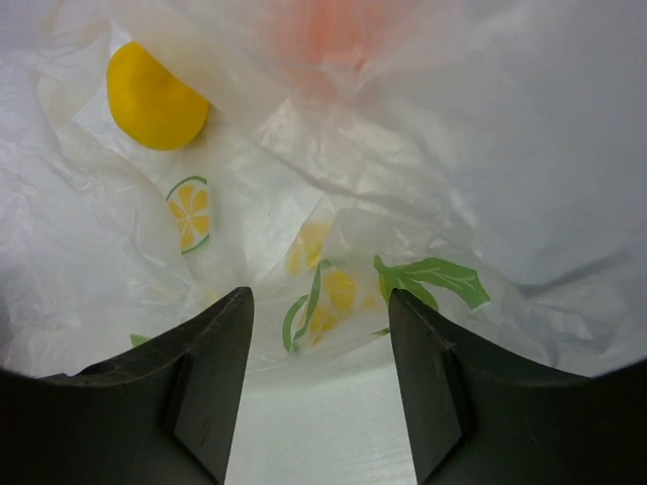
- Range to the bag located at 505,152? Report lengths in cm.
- 19.3 centimetres from the camera.
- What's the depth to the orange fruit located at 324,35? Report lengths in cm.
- The camera is 25.2 centimetres from the orange fruit located at 324,35.
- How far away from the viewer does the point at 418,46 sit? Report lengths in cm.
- I'd say 21.9 centimetres.
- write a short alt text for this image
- Gripper fingers in front of a translucent white plastic bag with citrus and leaf prints and a yellow round object at upper left.
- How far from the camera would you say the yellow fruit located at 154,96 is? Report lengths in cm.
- The depth is 26.5 centimetres.
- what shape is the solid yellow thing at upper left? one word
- Round
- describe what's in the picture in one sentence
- Two black gripper fingers reach toward a crumpled, see-through white plastic bag printed with yellow citrus slices and green leaves, with a round yellow object at upper left and a blurry reddish patch near the top.
